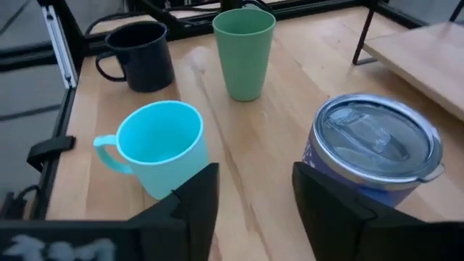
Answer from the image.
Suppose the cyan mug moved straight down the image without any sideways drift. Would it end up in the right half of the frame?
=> No
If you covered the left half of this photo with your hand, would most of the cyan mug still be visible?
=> No
